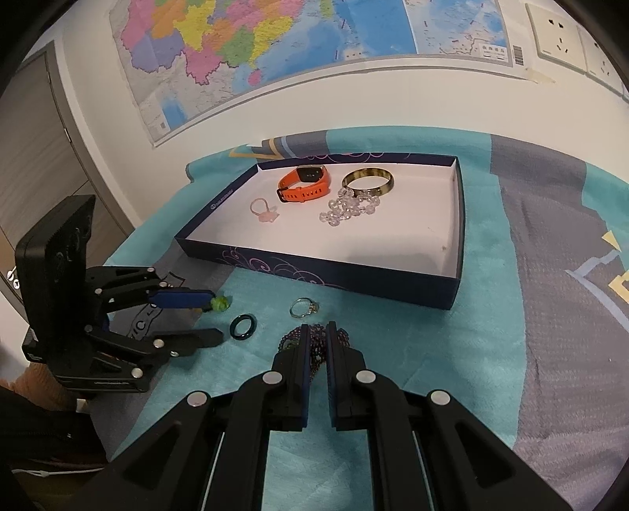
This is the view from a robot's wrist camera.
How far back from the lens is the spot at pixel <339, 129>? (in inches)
13.2 in
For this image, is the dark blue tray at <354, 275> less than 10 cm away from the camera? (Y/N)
N
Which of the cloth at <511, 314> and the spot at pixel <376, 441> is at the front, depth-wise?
The spot at pixel <376, 441>
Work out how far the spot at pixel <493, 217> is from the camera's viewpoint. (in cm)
18.1 cm
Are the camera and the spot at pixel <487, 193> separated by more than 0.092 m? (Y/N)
Y
